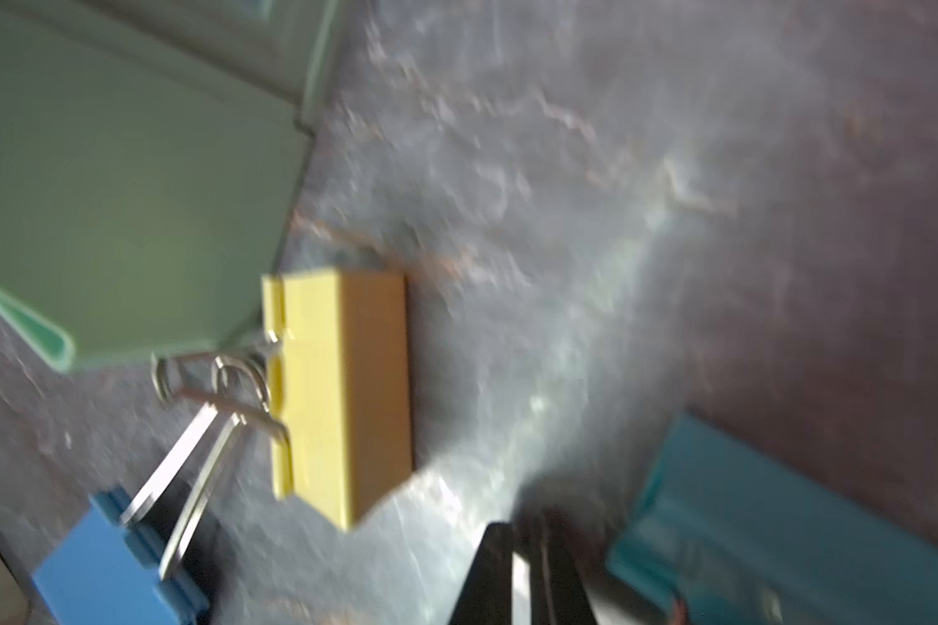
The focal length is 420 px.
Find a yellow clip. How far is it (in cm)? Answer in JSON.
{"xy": [333, 314], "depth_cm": 9.0}
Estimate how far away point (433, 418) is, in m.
0.107
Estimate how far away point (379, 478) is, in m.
0.098
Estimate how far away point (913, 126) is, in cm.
7.1
